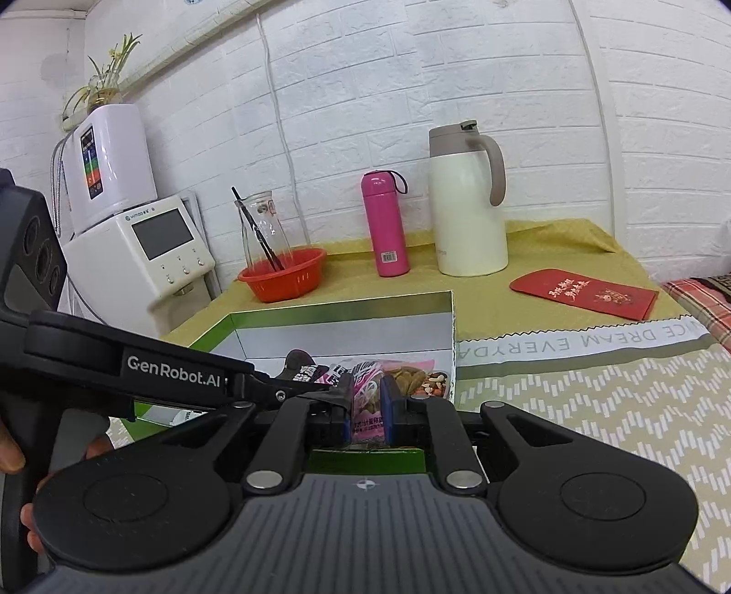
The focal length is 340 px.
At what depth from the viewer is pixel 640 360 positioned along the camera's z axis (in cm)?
24.6

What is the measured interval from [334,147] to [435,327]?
1.576ft

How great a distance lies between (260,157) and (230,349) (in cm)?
49.4

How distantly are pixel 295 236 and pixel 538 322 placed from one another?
56.2 cm

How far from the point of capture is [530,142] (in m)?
0.550

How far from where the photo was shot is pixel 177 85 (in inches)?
26.43

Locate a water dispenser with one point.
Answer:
(136, 255)

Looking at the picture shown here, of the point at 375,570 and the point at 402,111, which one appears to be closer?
the point at 375,570

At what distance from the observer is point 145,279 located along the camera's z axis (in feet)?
2.063

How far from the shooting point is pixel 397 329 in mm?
362

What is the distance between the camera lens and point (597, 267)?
0.470 metres

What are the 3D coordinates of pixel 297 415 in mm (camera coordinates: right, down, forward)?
(-18, 30, 82)

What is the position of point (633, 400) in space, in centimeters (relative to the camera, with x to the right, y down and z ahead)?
(22.0, 8.5, 20.9)

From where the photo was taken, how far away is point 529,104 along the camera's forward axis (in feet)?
1.702

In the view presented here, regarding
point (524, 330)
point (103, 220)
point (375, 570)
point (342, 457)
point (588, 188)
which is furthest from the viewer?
point (103, 220)

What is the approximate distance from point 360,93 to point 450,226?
1.085ft

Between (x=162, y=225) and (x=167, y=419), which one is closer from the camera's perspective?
(x=167, y=419)

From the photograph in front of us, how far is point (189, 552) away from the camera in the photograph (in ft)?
0.113
